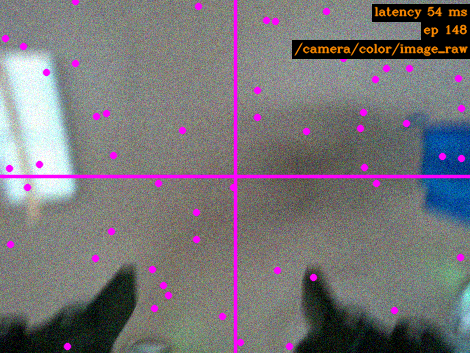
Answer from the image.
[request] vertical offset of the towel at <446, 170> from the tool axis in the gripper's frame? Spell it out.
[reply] Up by five centimetres.
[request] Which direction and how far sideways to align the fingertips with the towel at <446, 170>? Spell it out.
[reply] Right by thirty-three centimetres.
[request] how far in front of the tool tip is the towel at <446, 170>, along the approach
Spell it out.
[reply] Twenty-eight centimetres.
